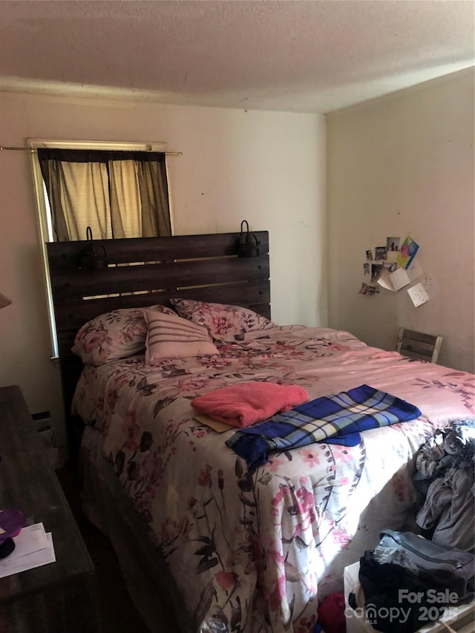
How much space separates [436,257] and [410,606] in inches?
93.5

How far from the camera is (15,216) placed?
120 inches

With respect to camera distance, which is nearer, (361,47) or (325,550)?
(325,550)

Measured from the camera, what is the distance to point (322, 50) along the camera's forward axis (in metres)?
2.49

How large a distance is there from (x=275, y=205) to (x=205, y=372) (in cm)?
183

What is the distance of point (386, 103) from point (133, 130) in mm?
1770

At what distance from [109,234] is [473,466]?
8.26ft

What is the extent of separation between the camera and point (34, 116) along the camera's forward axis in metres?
3.03

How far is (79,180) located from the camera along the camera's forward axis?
3.15 m

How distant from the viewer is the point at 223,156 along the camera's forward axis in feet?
12.0

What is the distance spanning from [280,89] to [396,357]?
1.83 meters

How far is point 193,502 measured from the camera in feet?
5.76

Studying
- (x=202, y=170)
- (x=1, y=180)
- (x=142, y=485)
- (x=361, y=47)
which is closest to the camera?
(x=142, y=485)

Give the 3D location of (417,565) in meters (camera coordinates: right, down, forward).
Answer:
(0.54, 0.75, 1.51)

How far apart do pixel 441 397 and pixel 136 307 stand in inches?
78.1

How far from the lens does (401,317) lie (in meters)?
3.60

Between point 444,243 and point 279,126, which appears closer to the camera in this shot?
point 444,243

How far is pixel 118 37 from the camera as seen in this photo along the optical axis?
2.21 meters

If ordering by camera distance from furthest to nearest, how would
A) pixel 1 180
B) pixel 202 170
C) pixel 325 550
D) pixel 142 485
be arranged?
1. pixel 202 170
2. pixel 1 180
3. pixel 142 485
4. pixel 325 550

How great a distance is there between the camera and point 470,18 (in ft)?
7.20

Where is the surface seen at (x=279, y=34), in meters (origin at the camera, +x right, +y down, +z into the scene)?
(0.19, -1.27, 2.25)

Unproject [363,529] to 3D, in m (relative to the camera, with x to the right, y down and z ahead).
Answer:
(0.42, 0.72, 1.68)

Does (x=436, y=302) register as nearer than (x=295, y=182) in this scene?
Yes
